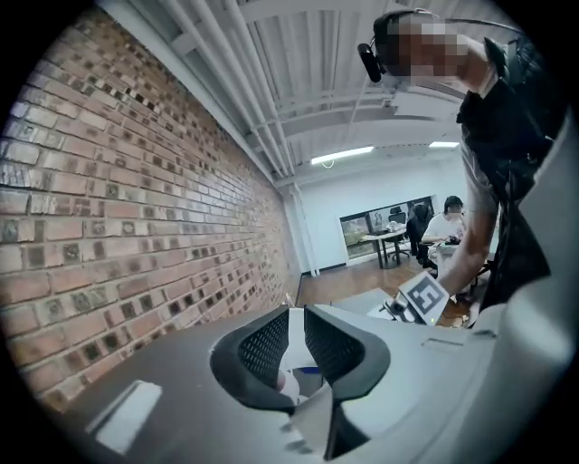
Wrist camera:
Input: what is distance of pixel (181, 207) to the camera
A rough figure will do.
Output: ~0.5 metres
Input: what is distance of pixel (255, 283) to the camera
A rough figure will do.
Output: ~1.1 metres
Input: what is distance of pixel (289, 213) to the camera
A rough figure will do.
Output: ~3.5 metres
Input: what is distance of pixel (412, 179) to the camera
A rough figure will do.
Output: ~3.2 metres
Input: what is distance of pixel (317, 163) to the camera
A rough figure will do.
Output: ~3.0 metres
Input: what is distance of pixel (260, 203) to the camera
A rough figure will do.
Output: ~1.7 metres
